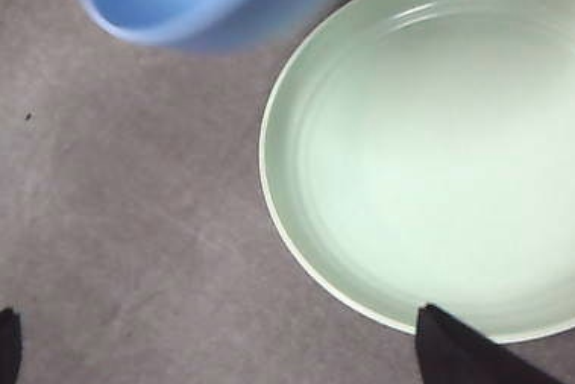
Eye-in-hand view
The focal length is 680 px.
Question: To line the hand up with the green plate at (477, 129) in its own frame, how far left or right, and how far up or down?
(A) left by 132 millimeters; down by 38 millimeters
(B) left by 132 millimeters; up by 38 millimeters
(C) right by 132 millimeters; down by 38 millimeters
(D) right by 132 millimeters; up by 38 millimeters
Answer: C

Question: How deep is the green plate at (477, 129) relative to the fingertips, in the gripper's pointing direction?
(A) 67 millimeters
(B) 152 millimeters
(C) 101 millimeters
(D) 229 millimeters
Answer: D

